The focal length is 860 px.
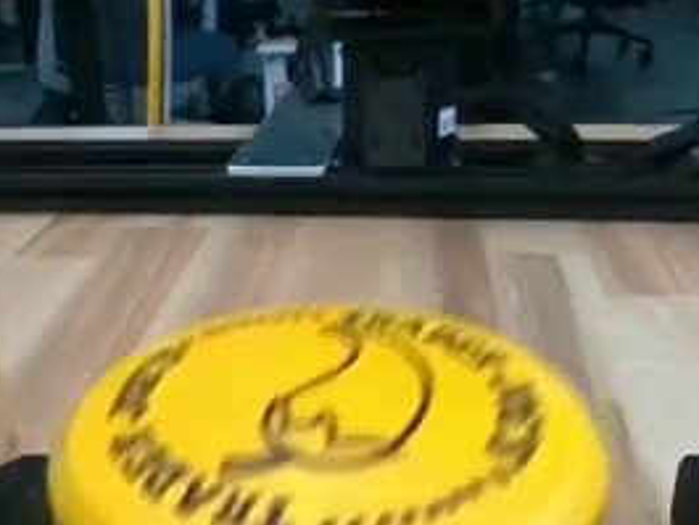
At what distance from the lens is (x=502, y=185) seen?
45.0cm

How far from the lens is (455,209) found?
45.4 cm

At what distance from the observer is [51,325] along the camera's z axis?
0.348 metres

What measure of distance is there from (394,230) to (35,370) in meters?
0.202

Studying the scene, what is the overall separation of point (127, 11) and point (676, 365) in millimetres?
2070

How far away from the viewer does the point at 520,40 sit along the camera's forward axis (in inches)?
16.82

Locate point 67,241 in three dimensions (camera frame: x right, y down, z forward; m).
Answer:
(-0.148, -0.011, 0.441)

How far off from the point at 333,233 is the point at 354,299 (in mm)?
82

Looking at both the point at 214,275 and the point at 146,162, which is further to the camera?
the point at 146,162

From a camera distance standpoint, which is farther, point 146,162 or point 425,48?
point 146,162

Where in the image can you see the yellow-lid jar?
[328,492]

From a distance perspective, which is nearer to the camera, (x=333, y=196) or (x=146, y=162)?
(x=333, y=196)

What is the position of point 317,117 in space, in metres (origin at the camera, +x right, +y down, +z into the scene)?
(-0.021, -0.090, 0.551)

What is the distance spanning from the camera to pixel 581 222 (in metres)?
0.447

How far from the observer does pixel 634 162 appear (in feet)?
1.474

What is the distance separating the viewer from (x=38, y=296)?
0.375 meters

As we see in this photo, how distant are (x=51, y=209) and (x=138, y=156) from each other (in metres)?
0.066

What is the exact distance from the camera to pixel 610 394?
291 millimetres
